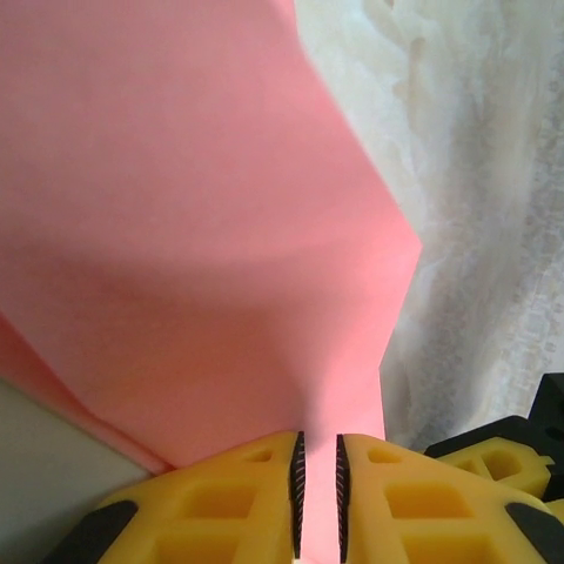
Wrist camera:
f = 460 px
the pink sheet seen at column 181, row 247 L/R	left
